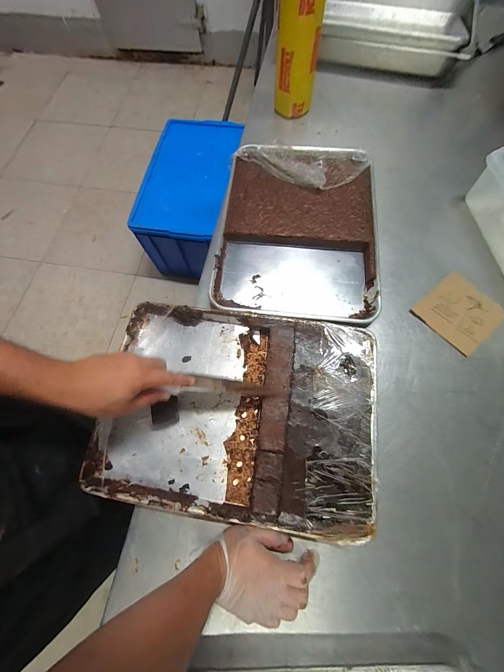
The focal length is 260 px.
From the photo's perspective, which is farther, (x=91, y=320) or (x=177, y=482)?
(x=91, y=320)

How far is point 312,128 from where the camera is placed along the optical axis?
0.683 m

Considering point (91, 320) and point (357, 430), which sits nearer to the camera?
point (357, 430)

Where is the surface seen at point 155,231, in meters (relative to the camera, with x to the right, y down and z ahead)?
(-0.412, -0.444, 1.109)

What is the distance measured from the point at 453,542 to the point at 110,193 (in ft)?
6.784

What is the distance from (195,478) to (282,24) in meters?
0.981

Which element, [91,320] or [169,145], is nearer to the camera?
[169,145]

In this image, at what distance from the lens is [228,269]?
0.553 meters

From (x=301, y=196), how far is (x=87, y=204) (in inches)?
64.24

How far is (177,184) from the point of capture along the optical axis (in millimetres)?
1253

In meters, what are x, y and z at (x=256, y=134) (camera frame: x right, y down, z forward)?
(0.015, -0.599, 0.773)

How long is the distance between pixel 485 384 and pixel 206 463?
0.495 meters

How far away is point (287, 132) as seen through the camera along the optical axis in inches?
28.20

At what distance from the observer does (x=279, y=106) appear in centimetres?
70.0

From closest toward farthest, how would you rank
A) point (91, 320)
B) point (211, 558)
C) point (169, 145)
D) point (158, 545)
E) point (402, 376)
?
1. point (211, 558)
2. point (158, 545)
3. point (402, 376)
4. point (169, 145)
5. point (91, 320)

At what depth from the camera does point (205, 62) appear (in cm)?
194.9

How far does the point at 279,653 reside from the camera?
0.345 m

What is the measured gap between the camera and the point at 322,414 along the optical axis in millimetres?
420

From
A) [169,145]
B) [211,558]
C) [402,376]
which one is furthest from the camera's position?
[169,145]

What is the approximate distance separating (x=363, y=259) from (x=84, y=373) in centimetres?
53.6

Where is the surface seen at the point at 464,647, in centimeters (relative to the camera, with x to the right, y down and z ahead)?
(27.6, 40.5, 33.9)

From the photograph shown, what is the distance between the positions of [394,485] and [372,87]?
103.1 cm

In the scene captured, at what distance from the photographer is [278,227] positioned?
1.811ft
